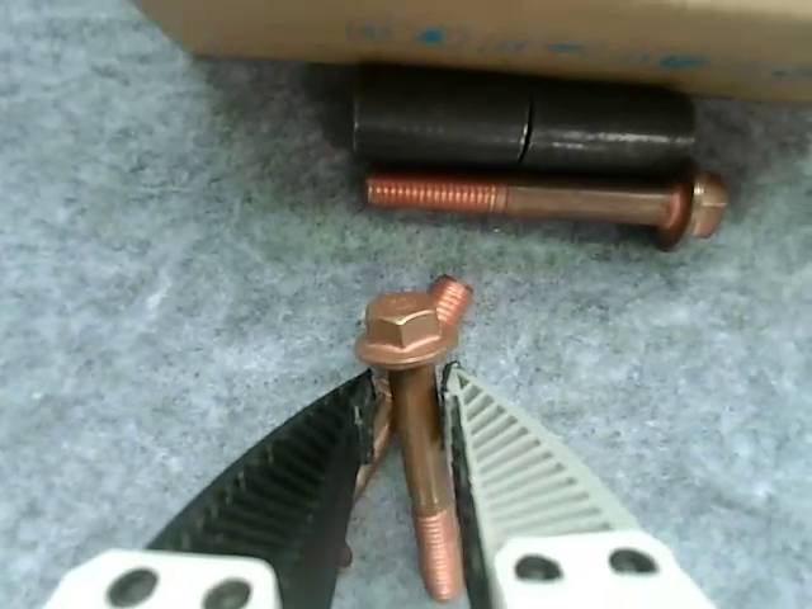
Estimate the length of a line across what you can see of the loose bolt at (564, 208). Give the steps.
Real span: about 6.5 cm
Edge pixels: (410, 208), (723, 210)
Span in pixels = sqrt((723 - 410)^2 + (210 - 208)^2) = 313 px
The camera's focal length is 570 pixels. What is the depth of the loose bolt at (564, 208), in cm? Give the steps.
Distance from the camera = focal length * real span / span in pixels = 570 * 6.5 / 313 = 11.8 cm
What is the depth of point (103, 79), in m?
0.12
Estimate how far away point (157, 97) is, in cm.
12.0
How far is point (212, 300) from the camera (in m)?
0.13
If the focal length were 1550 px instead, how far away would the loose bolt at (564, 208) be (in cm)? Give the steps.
Distance from the camera = focal length * real span / span in pixels = 1550 * 6.5 / 313 = 32.2 cm
